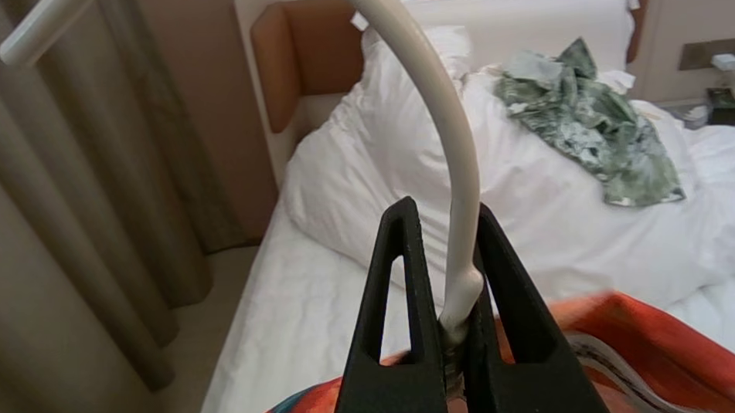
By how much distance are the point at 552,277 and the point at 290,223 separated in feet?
2.314

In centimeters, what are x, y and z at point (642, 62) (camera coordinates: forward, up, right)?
(171.5, 49.3, 94.8)

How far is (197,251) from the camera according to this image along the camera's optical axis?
210.0cm

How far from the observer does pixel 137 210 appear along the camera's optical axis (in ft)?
5.989

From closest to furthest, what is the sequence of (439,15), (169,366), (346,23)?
(439,15) < (346,23) < (169,366)

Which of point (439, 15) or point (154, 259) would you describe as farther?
point (154, 259)

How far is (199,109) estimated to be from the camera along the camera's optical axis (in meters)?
1.950

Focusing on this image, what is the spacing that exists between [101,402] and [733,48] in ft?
7.497

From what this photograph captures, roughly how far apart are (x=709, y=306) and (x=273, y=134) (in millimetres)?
1159

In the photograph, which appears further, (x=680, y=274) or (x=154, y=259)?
(x=154, y=259)

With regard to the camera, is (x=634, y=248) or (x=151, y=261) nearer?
(x=634, y=248)

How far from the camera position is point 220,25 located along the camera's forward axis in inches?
68.84

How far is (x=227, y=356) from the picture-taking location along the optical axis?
3.416 feet

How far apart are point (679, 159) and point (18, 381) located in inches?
66.03

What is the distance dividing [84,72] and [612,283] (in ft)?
5.020

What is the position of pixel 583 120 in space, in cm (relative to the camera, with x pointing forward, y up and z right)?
(93.6, 16.1, 40.5)

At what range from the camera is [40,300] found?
135.7 centimetres

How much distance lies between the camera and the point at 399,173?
3.394ft

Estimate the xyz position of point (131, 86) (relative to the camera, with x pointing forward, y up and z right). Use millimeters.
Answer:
(1789, 406, -802)

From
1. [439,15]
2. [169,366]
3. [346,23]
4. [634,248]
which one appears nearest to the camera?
[634,248]

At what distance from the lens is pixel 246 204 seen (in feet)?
7.082

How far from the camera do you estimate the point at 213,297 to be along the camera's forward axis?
6.975 feet

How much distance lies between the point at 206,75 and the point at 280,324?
1143 millimetres
